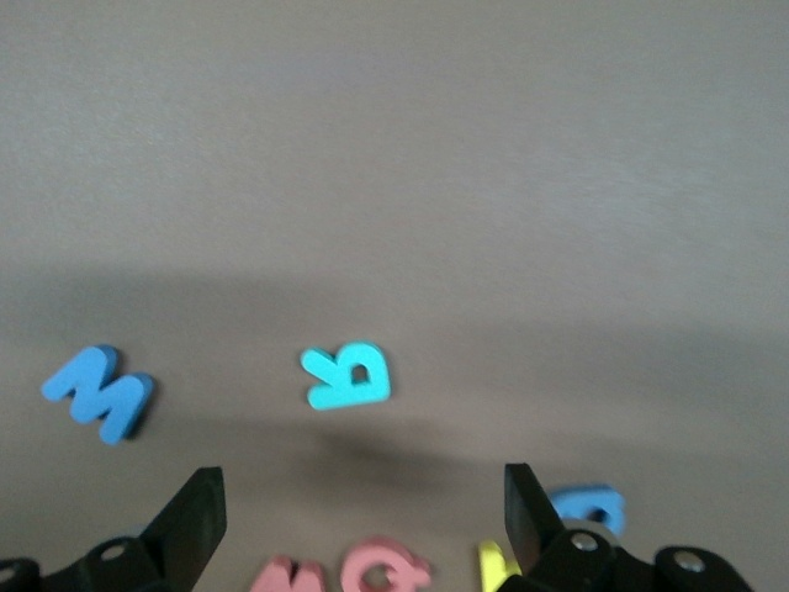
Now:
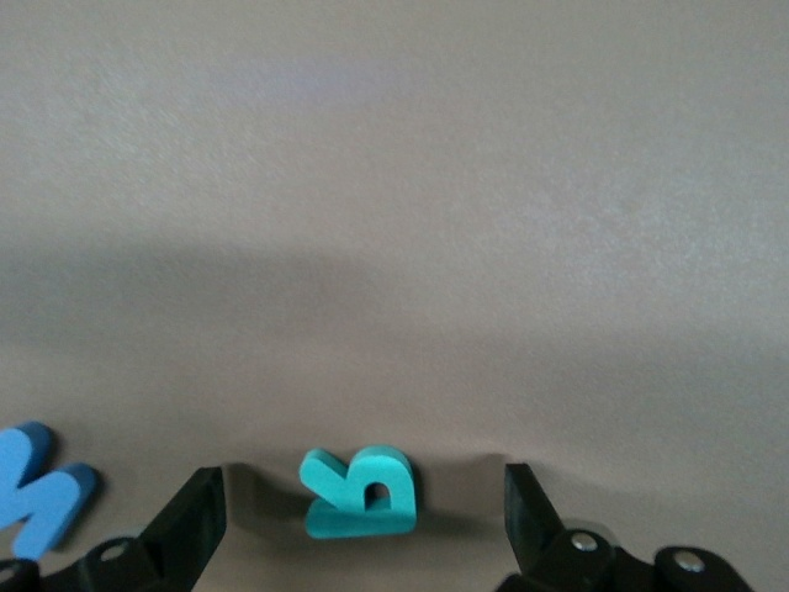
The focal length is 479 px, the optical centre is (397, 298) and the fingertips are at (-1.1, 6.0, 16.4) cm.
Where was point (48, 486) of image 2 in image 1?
[121, 388]
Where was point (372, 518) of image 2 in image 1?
[358, 392]
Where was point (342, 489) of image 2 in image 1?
[334, 372]
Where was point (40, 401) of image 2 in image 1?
[105, 328]
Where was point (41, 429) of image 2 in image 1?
[110, 349]
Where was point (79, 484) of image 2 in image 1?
[143, 385]
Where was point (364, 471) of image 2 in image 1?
[349, 356]
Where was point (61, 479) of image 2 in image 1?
[130, 381]
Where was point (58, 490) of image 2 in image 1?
[128, 390]
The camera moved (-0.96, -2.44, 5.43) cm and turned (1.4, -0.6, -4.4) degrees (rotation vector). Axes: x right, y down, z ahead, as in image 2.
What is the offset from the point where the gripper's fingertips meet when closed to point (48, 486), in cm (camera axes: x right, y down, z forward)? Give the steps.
Same point in image 1: (121, 388)
Lens distortion: small
Corrected for the turn = (121, 388) rotated by (-1.4, 0.6, 4.4) degrees = (120, 378)
Disparity in y = 378 - 486 = -108 px
Pixels from centre = 378 - 298 = 80 px
Depth = (focal length * move down - pixels from centre * move ahead) / disparity = (479 * (-2.44) - 80 * 5.43) / (-108) = (-1168.76 - 434.4) / (-108) = -1603.16 / (-108) = 14.8 cm
Right of the camera = (x - centre x) * depth / focal length = (48 - 397) * 14.8 / 479 = -10.8 cm
Down from the camera = (y - centre y) * depth / focal length = (486 - 298) * 14.8 / 479 = 5.8 cm
From the fingertips = (right, down, depth) - fingertips = (-10.8, 5.8, 14.8) - (-1.1, 6.0, 16.4) = (-9.7, -0.2, -1.6) cm
Between the fingers? no
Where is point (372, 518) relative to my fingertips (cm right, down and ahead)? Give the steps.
Same point in image 1: (358, 392)
Lens distortion: small
Corrected for the turn = (358, 392) rotated by (-1.4, 0.6, 4.4) degrees = (355, 401)
Disparity in y = 401 - 518 = -117 px
Pixels from centre = 401 - 298 = 103 px
Depth = (focal length * move down - pixels from centre * move ahead) / disparity = (479 * (-2.44) - 103 * 5.43) / (-117) = (-1168.76 - 559.29) / (-117) = -1728.05 / (-117) = 14.8 cm
Right of the camera = (x - centre x) * depth / focal length = (372 - 397) * 14.8 / 479 = -0.8 cm
Down from the camera = (y - centre y) * depth / focal length = (518 - 298) * 14.8 / 479 = 6.8 cm
From the fingertips = (right, down, depth) - fingertips = (-0.8, 6.8, 14.8) - (-1.1, 6.0, 16.4) = (0.3, 0.8, -1.6) cm
Between the fingers? yes
